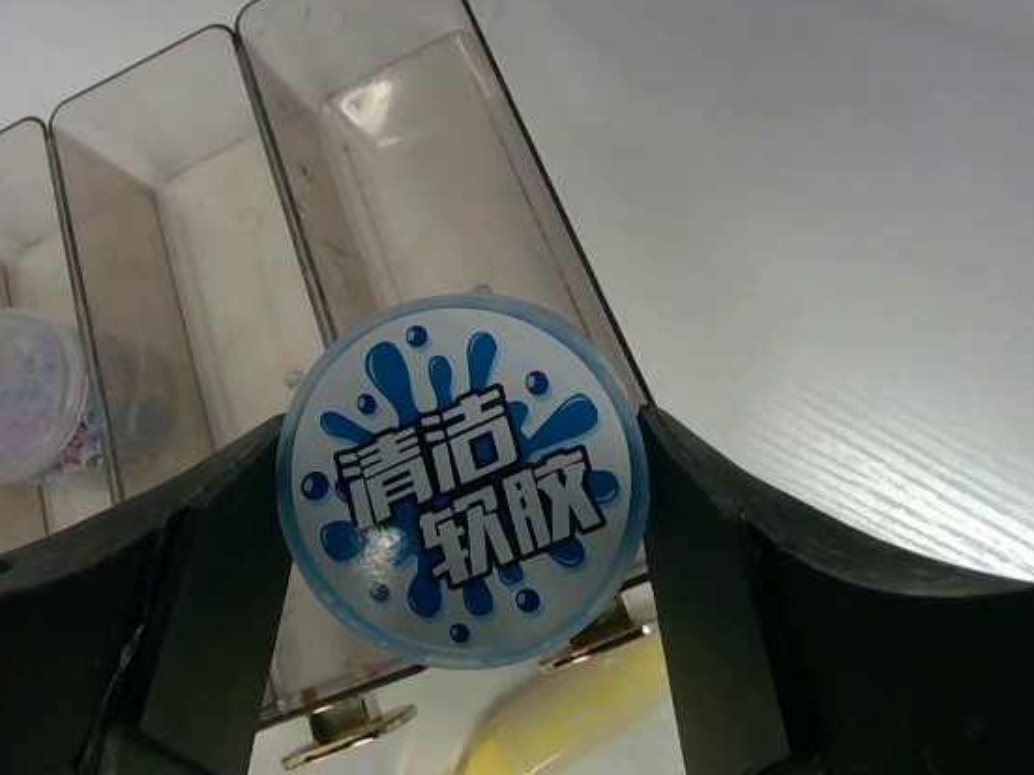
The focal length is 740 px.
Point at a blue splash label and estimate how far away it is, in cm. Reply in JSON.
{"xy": [465, 465], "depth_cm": 11.9}
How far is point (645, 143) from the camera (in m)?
0.272
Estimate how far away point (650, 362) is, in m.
0.251
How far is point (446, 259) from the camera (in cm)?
27.9
